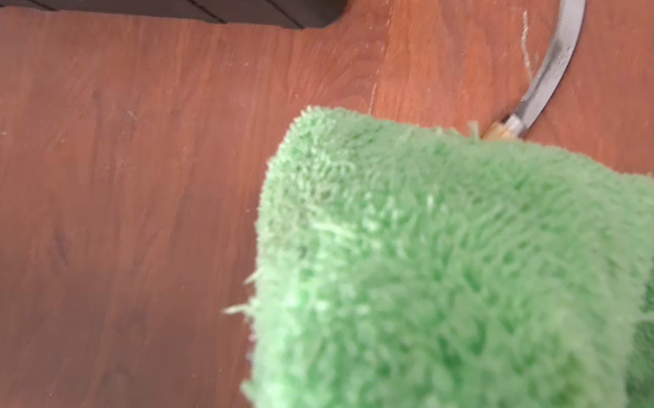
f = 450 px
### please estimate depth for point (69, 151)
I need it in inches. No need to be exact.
17 inches

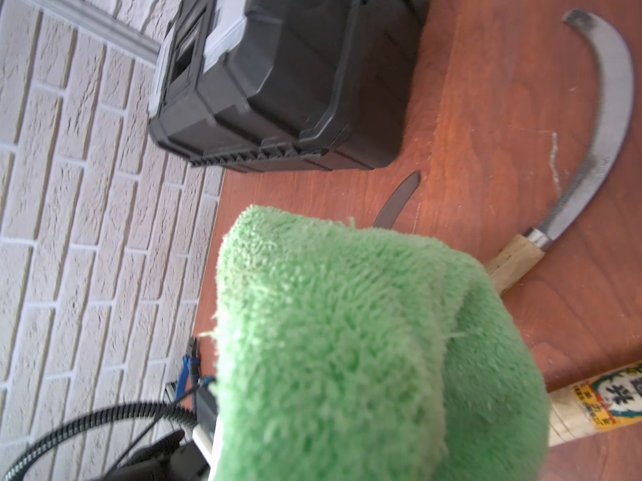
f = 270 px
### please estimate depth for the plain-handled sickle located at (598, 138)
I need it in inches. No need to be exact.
7 inches

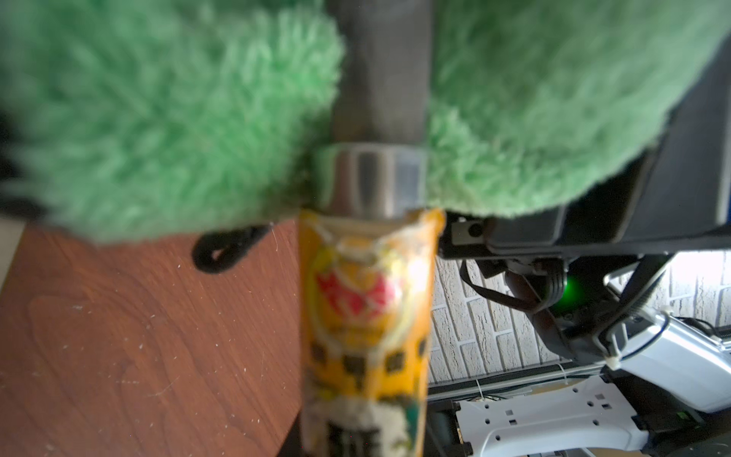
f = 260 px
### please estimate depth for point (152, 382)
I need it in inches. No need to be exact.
6 inches

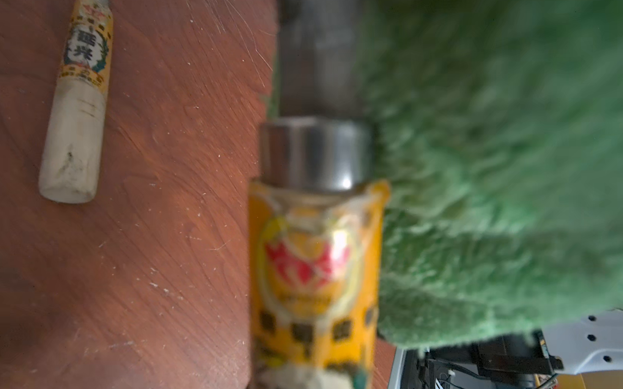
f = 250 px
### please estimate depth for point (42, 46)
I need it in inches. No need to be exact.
6 inches

